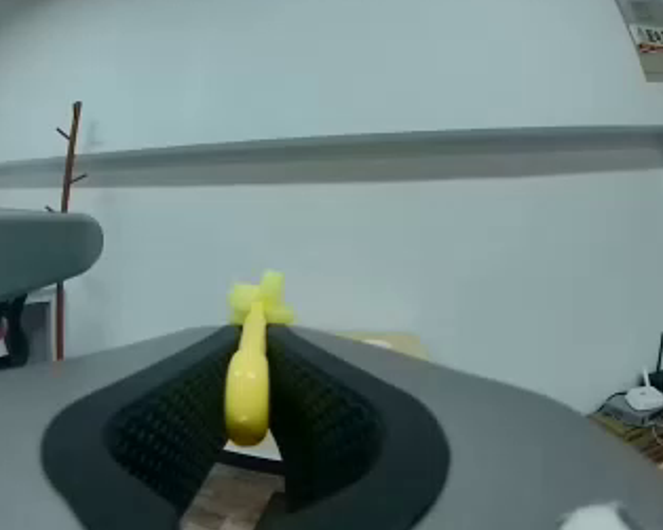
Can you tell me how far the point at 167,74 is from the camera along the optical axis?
1128mm

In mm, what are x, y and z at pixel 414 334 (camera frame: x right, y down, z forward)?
(306, 259, 1234)

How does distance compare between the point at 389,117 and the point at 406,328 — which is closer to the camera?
the point at 389,117

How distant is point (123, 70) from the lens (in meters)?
1.145

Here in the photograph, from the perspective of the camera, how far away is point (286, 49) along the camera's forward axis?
42.45 inches

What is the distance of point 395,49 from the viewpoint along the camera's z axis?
1.047m

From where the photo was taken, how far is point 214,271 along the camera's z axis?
4.370ft

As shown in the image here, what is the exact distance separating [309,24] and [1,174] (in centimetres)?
231.5

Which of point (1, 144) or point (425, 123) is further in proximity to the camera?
point (1, 144)

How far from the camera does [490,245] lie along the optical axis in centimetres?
123.3

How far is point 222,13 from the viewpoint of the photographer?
3.550 feet

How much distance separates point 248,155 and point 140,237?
0.668m

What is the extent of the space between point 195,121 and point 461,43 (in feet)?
3.685

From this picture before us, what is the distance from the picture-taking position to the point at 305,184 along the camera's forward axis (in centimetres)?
126.8

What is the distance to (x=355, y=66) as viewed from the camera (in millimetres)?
1065

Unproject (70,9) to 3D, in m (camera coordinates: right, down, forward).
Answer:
(-1.630, -1.561, 1.144)

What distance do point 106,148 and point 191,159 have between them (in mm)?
432

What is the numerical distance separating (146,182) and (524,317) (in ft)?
5.706

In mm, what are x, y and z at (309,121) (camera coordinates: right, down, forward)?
(-68, -523, 1097)

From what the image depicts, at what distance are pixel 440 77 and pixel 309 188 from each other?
0.665m

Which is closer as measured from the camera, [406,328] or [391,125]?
[391,125]
